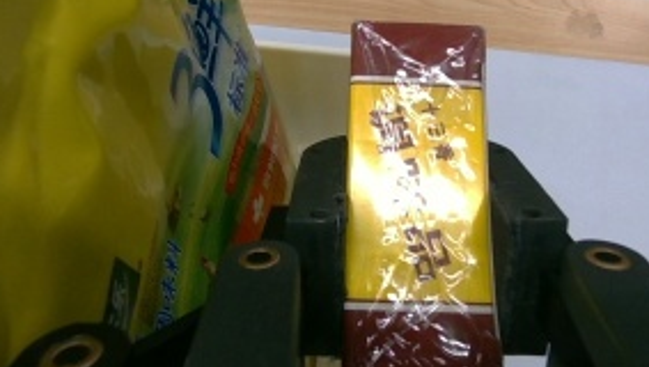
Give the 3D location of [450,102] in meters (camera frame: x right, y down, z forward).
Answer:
(0.023, -0.015, 0.088)

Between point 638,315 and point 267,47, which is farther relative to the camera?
point 267,47

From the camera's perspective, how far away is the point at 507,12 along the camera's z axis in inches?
12.75

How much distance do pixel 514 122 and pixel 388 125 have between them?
0.209 metres

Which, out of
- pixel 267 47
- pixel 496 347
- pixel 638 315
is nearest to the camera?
pixel 638 315

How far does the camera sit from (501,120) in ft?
0.899

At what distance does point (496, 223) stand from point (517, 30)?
0.920 ft

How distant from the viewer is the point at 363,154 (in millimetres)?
88

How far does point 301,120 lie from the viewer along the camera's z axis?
9.16 inches

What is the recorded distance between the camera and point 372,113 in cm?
8.9

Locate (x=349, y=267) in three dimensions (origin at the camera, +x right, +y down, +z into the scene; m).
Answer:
(0.004, 0.014, 0.083)

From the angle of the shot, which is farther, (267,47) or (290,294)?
(267,47)

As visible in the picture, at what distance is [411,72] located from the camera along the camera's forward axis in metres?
0.089

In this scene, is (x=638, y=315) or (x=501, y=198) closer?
(x=638, y=315)

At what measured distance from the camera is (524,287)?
0.076 meters

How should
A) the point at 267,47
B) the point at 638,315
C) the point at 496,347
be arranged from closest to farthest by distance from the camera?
the point at 638,315 → the point at 496,347 → the point at 267,47

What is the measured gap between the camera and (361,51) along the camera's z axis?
91 millimetres

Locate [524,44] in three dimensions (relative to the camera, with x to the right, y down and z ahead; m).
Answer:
(0.132, -0.091, 0.314)

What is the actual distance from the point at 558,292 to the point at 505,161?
2.8 cm

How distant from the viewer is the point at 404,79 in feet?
0.293

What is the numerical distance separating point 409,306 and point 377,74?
4.1 cm
